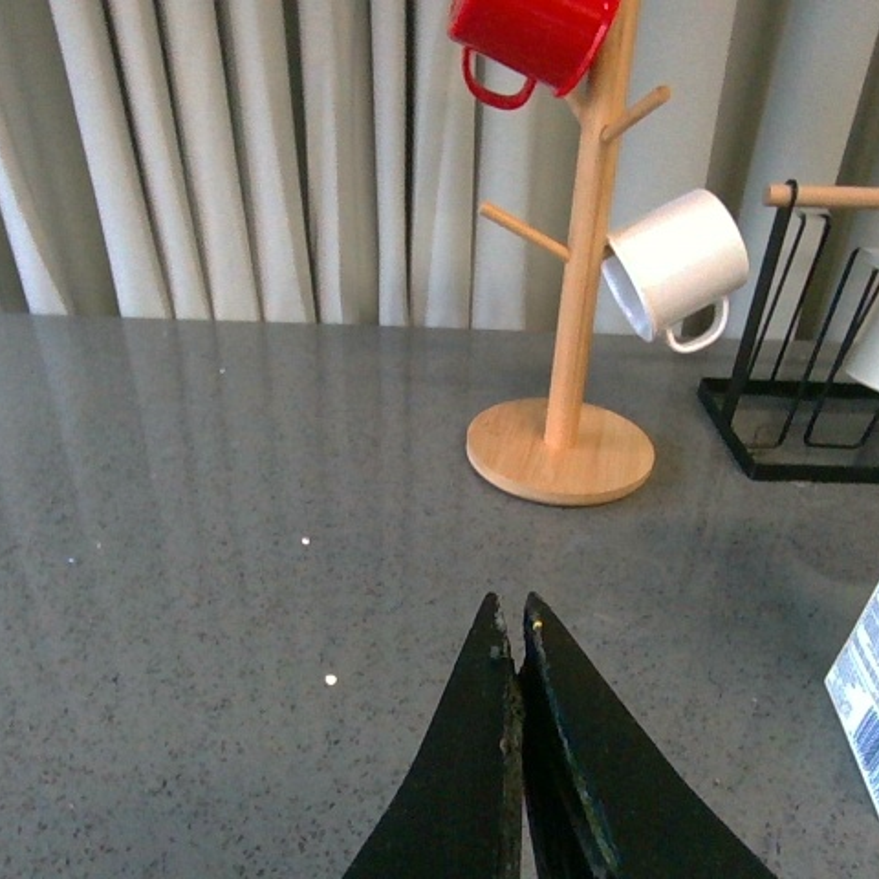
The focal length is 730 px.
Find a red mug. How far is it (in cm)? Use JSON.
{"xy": [528, 41], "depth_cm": 34.9}
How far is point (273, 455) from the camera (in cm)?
50.0
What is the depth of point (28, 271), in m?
0.683
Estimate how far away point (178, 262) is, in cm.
67.1
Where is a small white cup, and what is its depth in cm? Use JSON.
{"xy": [674, 266], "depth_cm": 41.4}
